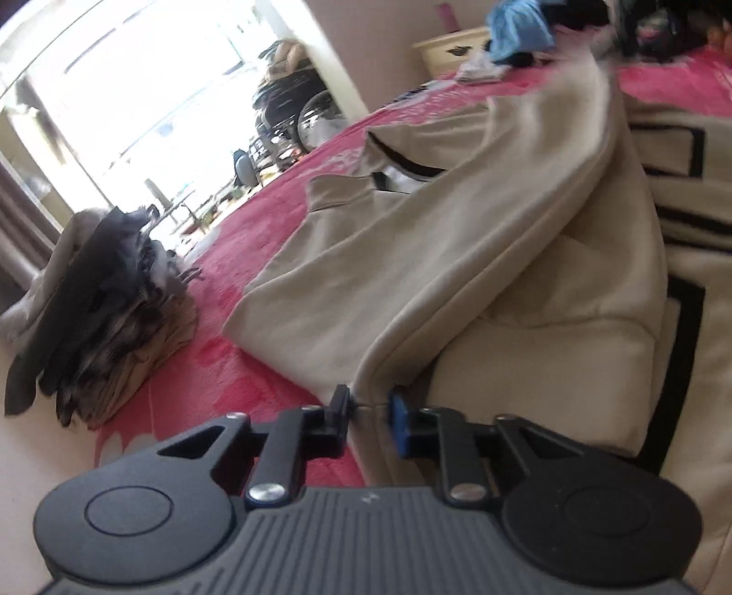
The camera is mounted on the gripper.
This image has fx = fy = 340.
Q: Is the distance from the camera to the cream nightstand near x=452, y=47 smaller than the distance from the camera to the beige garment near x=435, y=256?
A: no
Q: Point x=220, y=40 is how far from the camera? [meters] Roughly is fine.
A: 2.26 meters
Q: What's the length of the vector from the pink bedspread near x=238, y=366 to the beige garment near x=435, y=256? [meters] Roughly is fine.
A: 0.19 meters
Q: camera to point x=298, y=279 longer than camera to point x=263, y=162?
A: no
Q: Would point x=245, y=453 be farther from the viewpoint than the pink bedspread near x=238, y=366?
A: no
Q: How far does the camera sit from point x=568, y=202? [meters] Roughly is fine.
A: 0.17 meters
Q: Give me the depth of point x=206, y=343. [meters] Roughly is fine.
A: 0.34 meters
